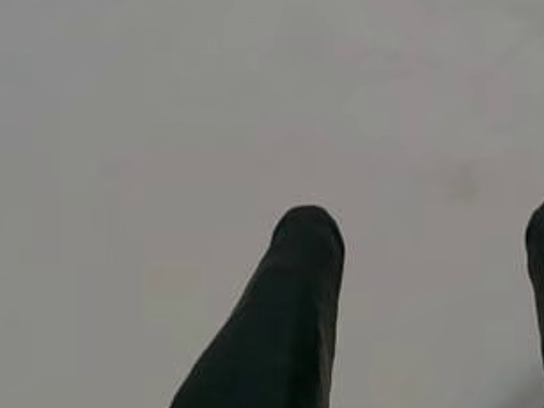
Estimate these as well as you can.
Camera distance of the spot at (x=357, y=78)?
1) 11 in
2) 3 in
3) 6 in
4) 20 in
4
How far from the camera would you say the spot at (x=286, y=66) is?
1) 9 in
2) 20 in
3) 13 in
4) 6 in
2
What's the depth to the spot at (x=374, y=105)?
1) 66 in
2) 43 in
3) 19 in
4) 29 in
3
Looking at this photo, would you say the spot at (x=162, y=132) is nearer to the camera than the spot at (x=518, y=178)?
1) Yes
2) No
2
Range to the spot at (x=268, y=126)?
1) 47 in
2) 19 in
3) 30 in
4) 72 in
2
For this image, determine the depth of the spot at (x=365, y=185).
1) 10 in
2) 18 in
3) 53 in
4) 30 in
2
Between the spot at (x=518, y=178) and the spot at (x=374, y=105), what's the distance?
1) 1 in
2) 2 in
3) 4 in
3
